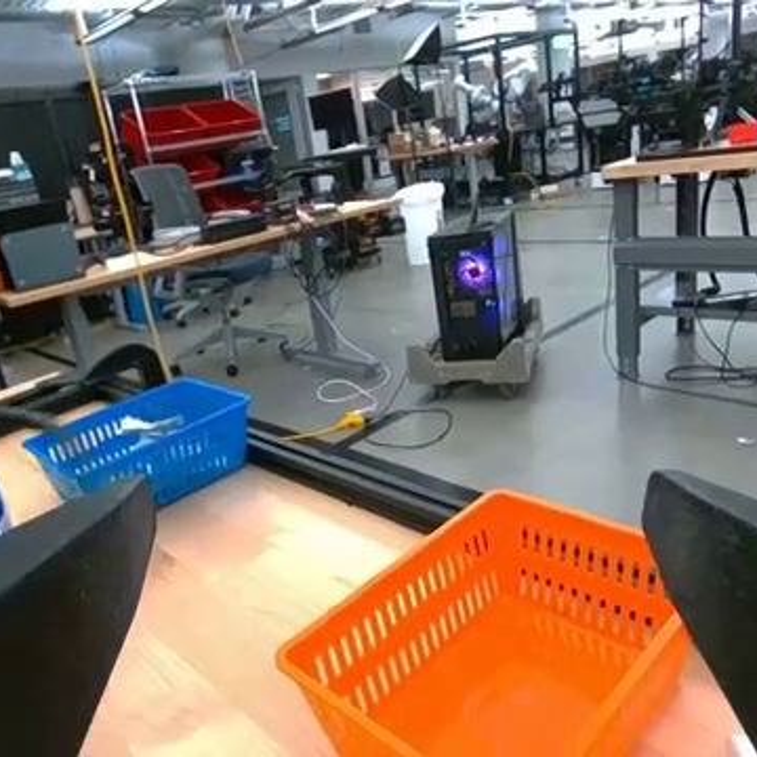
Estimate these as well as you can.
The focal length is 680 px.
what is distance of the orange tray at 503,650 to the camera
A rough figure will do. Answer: The orange tray at 503,650 sits about 32 cm away.
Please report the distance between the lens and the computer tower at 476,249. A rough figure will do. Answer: 237 cm or so.
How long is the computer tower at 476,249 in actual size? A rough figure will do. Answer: 51 cm.
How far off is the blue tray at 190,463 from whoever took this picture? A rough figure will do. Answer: About 52 cm.
